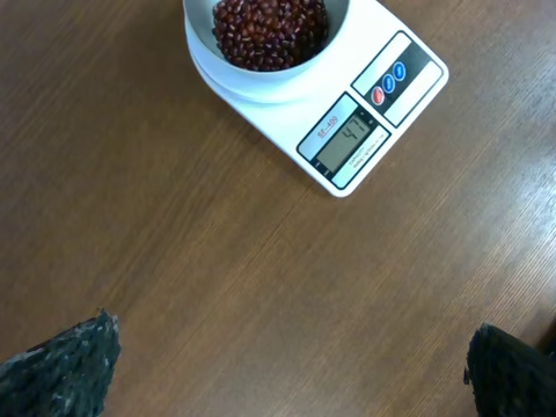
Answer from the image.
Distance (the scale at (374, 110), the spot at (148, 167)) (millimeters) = 212
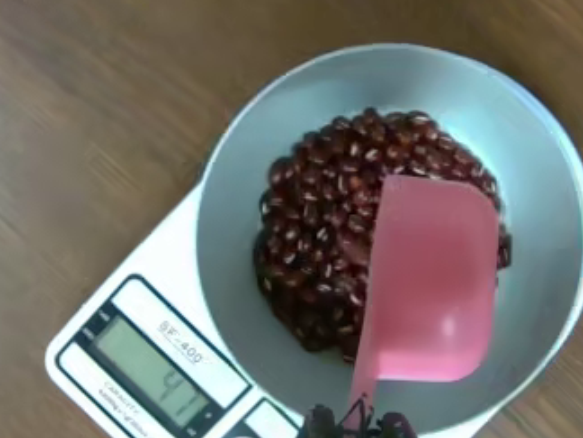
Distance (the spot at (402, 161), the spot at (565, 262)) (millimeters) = 67
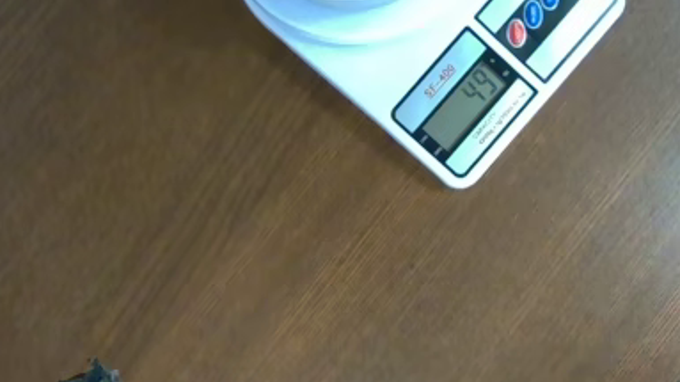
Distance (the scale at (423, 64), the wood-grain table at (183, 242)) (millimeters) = 176
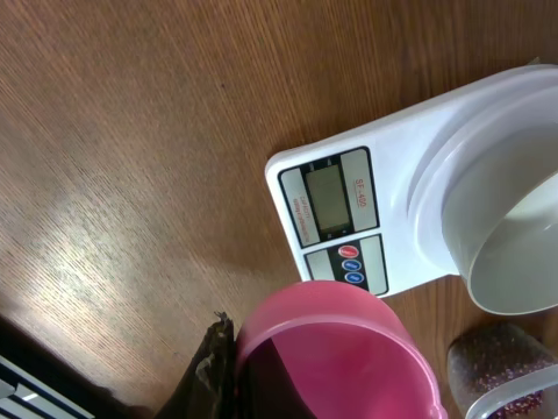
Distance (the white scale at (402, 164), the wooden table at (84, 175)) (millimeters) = 191
